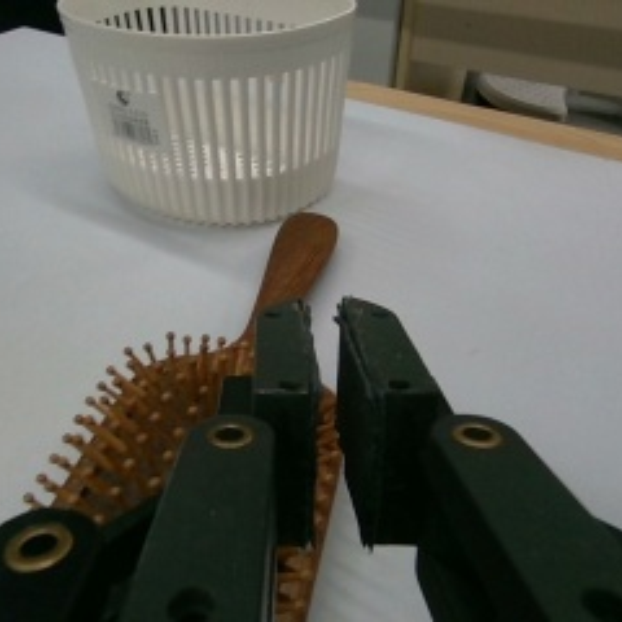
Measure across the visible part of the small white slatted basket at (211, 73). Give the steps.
Real size ≈ 13.5 cm
Edge pixels: (89, 112), (340, 112)
Size in the image = 340 − 89 = 251 px
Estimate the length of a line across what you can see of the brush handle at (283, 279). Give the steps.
Real size ≈ 2.3 cm
Edge pixels: (265, 270), (309, 292)
Size in the image = √((309 − 265)² + (292 − 270)²) = 49 px
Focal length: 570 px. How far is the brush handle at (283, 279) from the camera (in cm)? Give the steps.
Distance from the camera = focal length × real size / size in the image = 570 × 2.3 / 49 = 26.8 cm
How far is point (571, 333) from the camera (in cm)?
24.5
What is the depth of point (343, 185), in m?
0.35
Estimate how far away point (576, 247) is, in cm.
29.5
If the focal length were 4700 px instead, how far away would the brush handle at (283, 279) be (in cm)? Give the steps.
Distance from the camera = focal length × real size / size in the image = 4700 × 2.3 / 49 = 220.6 cm
